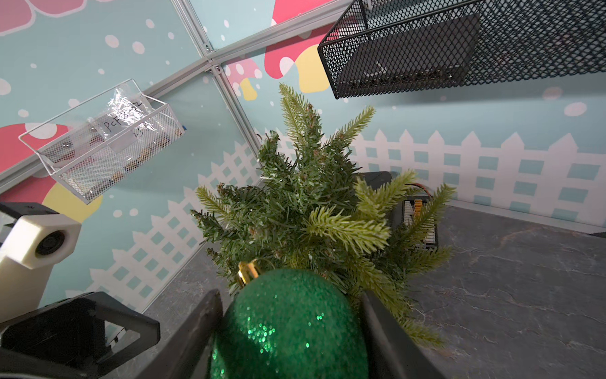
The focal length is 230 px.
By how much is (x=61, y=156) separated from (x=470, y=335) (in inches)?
32.75

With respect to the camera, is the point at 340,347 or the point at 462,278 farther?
the point at 462,278

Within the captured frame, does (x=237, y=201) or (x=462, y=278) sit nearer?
(x=237, y=201)

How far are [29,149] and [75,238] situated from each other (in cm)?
49.8

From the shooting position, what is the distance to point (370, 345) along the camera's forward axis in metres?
0.074

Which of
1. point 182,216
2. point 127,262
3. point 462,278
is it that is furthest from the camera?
point 182,216

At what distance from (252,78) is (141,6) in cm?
32.3

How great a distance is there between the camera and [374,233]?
123 mm

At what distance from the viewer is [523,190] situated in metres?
0.479

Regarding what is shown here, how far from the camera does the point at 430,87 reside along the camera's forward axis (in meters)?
0.280

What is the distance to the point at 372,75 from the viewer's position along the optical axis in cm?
30.3

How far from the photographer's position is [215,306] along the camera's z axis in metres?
0.077

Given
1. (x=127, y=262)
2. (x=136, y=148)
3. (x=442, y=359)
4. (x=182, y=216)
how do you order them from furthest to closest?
(x=182, y=216) > (x=127, y=262) > (x=136, y=148) > (x=442, y=359)

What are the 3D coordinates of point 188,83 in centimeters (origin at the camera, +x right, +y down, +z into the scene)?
(-35.8, -30.9, 68.0)

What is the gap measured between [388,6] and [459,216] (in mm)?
416

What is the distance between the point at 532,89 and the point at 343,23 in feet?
1.042

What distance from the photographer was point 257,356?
6.8 centimetres

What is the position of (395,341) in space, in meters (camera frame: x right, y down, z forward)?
(0.025, 0.038, 0.064)

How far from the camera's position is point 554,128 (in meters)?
0.391

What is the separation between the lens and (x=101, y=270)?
0.606 m

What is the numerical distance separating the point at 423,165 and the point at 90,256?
34.58 inches

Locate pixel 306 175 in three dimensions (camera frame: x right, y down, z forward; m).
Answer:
(0.002, -0.011, 0.180)

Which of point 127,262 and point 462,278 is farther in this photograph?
point 127,262
